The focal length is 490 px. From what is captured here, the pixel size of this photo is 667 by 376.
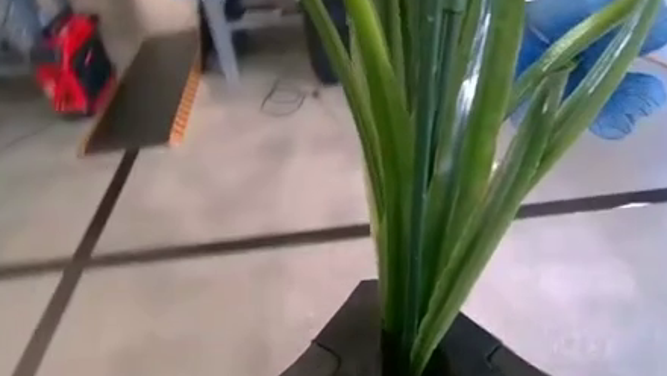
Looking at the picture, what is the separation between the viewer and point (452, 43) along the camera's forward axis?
3.13 inches

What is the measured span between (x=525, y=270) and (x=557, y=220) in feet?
0.86

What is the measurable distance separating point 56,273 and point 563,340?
1639 mm

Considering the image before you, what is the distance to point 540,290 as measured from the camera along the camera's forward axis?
140.1 centimetres

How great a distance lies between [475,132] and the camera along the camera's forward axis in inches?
3.17

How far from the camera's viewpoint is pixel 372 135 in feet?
0.28

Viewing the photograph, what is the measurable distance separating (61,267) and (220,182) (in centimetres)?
64.4

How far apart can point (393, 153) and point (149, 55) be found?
3288 mm

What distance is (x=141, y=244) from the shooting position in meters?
1.77

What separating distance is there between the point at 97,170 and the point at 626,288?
2.08 m

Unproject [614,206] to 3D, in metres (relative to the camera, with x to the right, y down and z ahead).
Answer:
(0.952, 0.064, 1.617)

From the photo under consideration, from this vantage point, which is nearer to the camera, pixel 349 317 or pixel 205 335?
pixel 349 317

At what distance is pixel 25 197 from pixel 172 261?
875 mm

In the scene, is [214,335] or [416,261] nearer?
[416,261]

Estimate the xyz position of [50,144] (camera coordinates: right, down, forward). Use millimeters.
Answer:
(-1351, -204, 2397)

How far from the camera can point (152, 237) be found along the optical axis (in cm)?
179.5

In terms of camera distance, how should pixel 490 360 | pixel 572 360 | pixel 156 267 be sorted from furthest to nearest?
1. pixel 156 267
2. pixel 572 360
3. pixel 490 360

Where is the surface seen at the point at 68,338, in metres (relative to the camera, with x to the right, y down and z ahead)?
(-0.801, 0.458, 1.479)

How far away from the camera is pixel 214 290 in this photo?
1561mm

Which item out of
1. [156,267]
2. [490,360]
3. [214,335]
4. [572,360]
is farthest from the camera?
[156,267]

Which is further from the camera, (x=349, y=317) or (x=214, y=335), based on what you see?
(x=214, y=335)

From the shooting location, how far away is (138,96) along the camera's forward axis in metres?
2.67

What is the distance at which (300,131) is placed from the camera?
2.23 m
